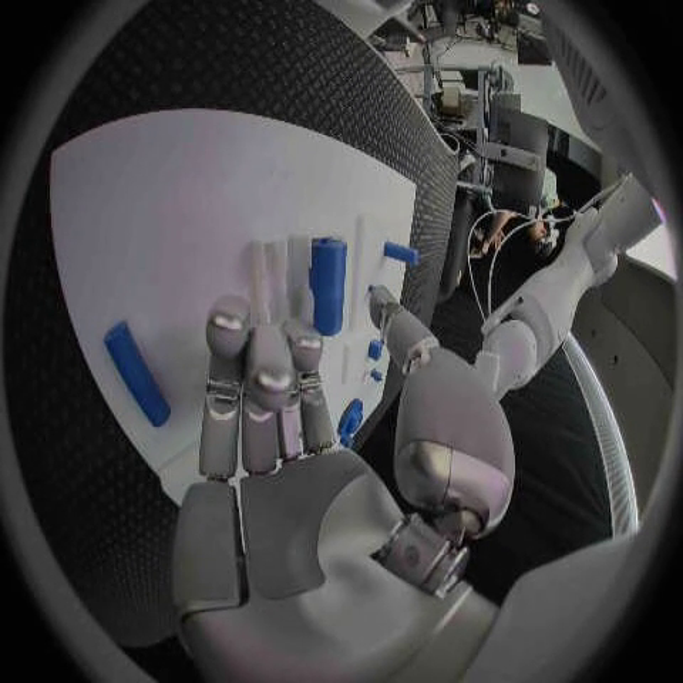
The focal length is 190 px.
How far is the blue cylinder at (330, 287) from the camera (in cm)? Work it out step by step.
Real size: about 2.6 cm
Opposite edges: (310, 286), (344, 288)
Apparent size = sqrt((344 - 310)^2 + (288 - 286)^2) = 34 px
Distance = focal length * real size / apparent size = 190 * 2.6 / 34 = 14.5 cm
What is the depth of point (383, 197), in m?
0.199
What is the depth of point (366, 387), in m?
0.341
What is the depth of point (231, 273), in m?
0.106
